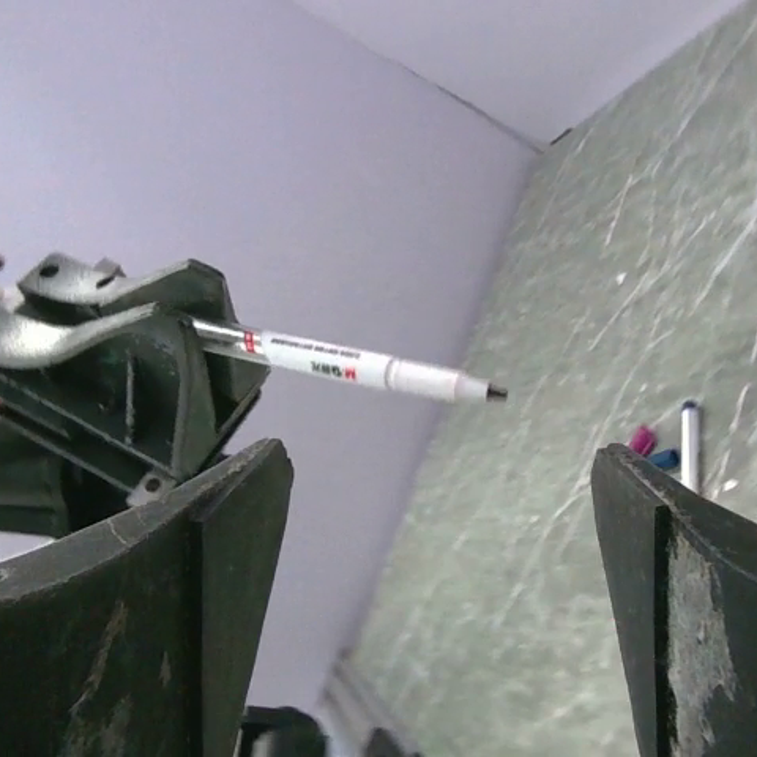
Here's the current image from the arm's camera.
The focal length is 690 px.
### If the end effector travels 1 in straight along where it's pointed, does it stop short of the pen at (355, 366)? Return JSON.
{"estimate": true}

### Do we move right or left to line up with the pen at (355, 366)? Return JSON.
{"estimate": "left"}

